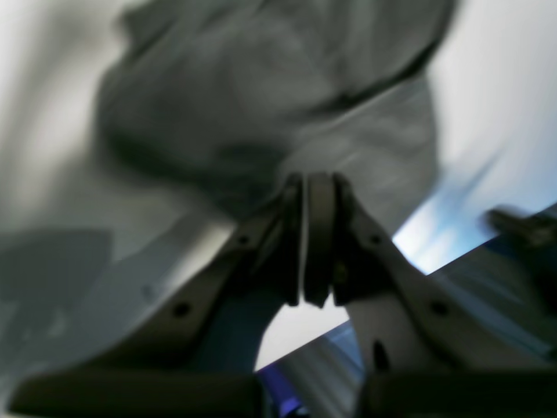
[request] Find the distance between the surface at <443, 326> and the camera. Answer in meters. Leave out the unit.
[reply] 0.057
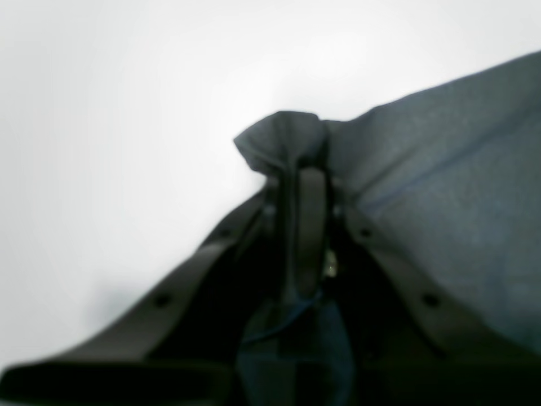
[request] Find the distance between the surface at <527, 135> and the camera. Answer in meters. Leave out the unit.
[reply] 0.112
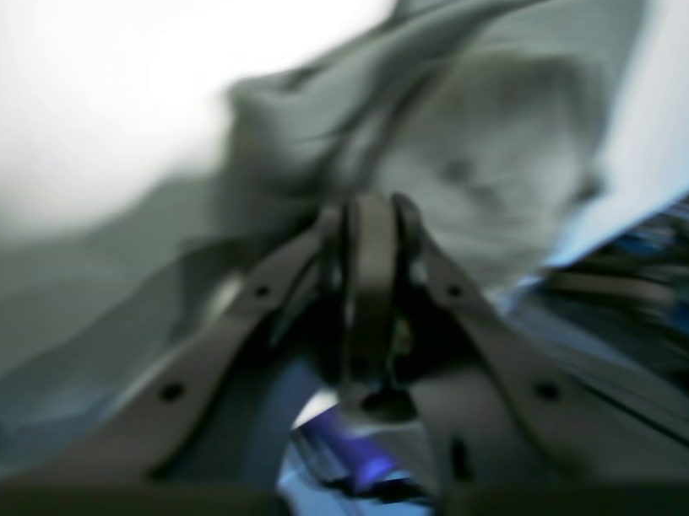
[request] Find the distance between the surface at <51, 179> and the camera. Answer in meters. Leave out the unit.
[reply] 0.137
